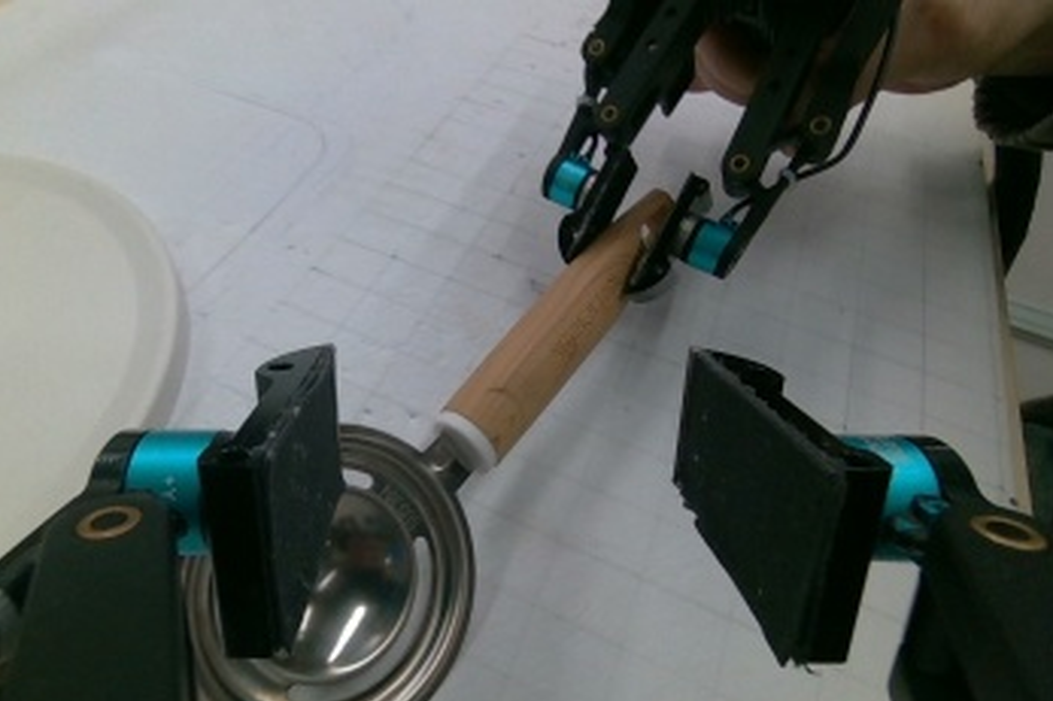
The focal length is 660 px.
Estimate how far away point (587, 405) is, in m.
0.214
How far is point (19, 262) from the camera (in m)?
0.226
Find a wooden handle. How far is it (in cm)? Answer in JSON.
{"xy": [511, 386], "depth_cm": 17.1}
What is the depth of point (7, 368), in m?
0.198
